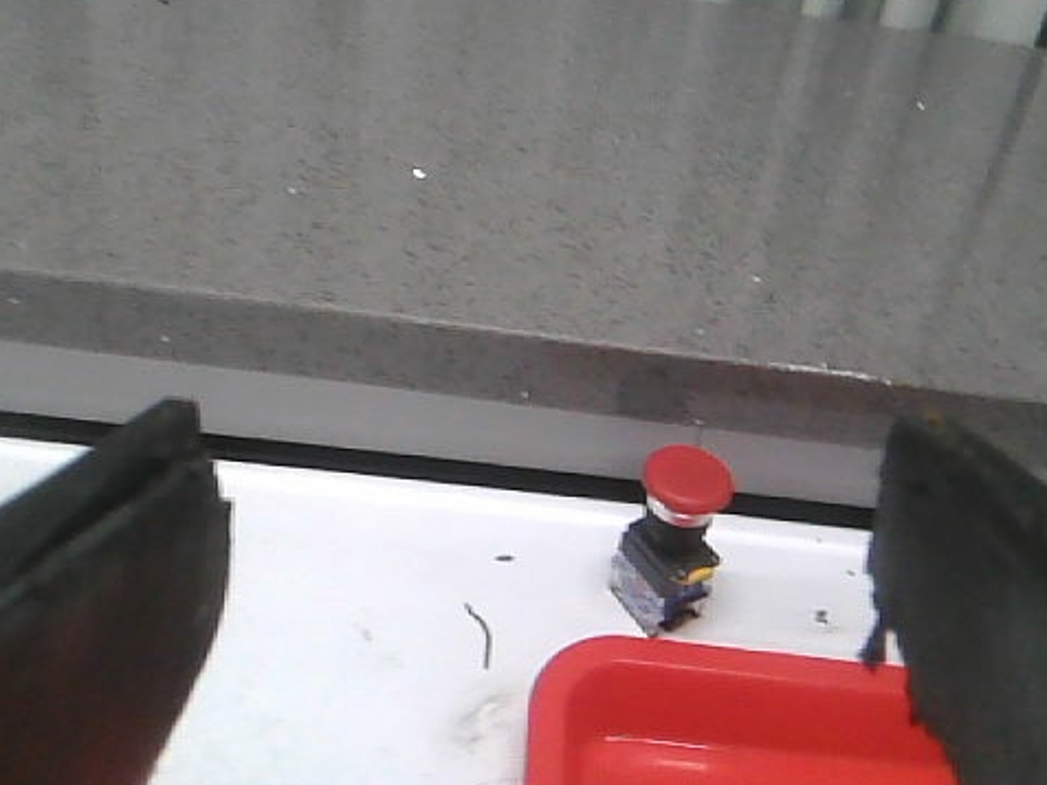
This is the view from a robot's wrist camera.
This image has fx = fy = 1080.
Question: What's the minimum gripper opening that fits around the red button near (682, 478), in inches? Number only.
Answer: 1.5

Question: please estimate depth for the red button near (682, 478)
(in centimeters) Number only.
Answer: 45.1

